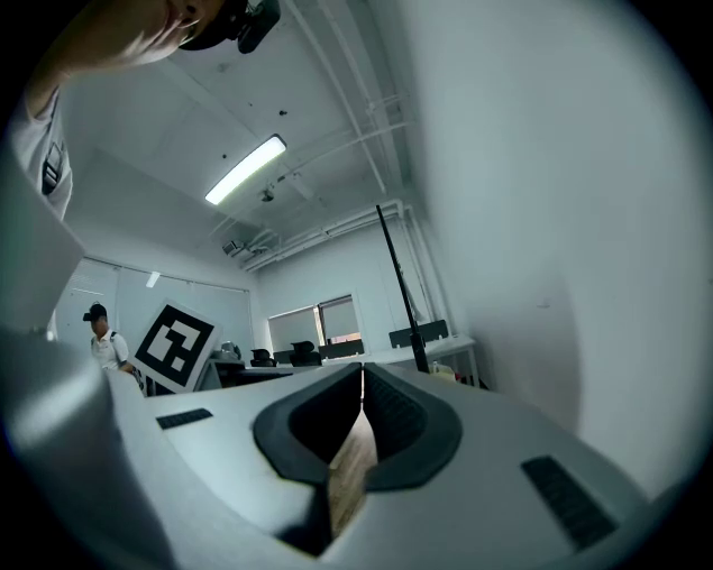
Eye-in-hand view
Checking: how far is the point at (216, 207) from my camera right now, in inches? About 95.2 in from the camera.
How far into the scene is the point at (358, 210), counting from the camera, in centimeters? Approximately 256.5 cm.
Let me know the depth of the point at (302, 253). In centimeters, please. 327.9 cm, roughly.
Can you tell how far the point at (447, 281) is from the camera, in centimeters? I'd estimate 231.8 cm.
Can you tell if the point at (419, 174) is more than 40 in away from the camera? yes
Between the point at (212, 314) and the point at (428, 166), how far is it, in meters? Around 3.963 m, point to point.
